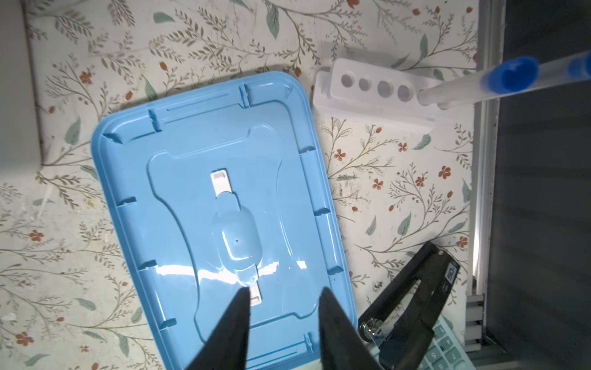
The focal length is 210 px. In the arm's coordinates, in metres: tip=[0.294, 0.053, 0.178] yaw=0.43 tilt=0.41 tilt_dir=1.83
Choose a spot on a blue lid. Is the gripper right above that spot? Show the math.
Blue lid: at (200, 239)
Spot straight below the gripper: (272, 214)
Offset right in the picture ≈ -0.089 m
Offset up in the picture ≈ -0.027 m
Picture right, in the arm's axes = (cos(yaw), sin(yaw)) = (cos(0.43), sin(0.43)) = (0.909, 0.417)
Picture up, in the arm's axes = (-sin(yaw), cos(yaw)) = (-0.417, 0.909)
Move = offset right × picture right + offset up × picture up = -0.089 × (0.909, 0.417) + (-0.027) × (-0.417, 0.909) = (-0.070, -0.062) m
New position = tip + move = (0.294, 0.053) + (-0.070, -0.062) = (0.224, -0.009) m
Length of the move = √((-0.070)² + (-0.062)²) = 0.094 m
Lined up (within 0.02 m)? 0.094 ≥ 0.02, so no
